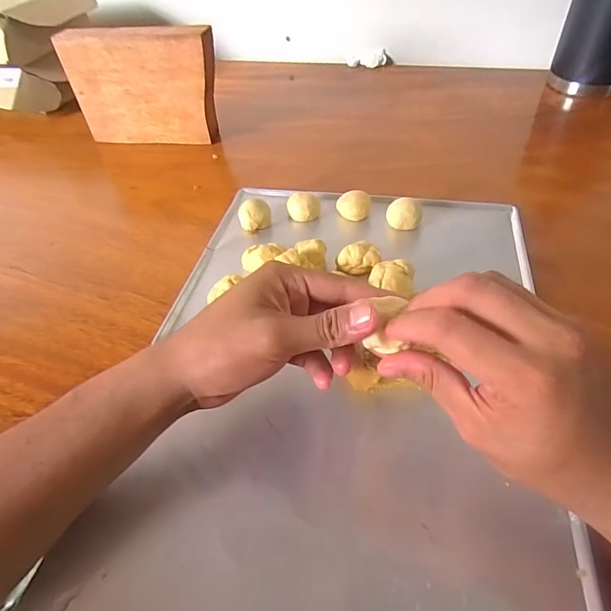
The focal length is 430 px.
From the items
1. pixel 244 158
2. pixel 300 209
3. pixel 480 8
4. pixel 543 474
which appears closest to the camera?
pixel 543 474

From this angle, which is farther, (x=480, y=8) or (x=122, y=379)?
(x=480, y=8)

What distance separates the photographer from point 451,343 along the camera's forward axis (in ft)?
0.673

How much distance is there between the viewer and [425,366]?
9.32 inches

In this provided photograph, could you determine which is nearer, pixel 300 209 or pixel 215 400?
pixel 215 400

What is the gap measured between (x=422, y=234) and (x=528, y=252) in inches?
4.27

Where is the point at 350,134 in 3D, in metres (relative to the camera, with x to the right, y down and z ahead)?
(0.067, -0.253, 0.634)

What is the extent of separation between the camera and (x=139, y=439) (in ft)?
0.846

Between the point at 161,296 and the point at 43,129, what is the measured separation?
1.802ft

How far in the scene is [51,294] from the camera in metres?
0.437

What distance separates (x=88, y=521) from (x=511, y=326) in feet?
0.884

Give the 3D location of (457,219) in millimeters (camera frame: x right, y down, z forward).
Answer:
(170, -96, 478)

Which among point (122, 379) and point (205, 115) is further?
point (205, 115)

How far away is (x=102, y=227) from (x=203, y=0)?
2.262ft

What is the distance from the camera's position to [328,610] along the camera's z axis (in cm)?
23.6

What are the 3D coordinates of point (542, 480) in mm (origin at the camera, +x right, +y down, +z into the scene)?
(115, 85, 208)

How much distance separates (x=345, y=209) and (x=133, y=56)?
369 millimetres

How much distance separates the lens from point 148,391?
0.249 metres

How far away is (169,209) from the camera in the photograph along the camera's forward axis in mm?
531

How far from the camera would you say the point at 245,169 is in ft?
1.926

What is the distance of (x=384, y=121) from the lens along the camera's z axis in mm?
657

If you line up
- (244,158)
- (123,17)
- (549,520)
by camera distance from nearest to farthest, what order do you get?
(549,520) < (244,158) < (123,17)

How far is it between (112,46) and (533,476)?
2.213 ft
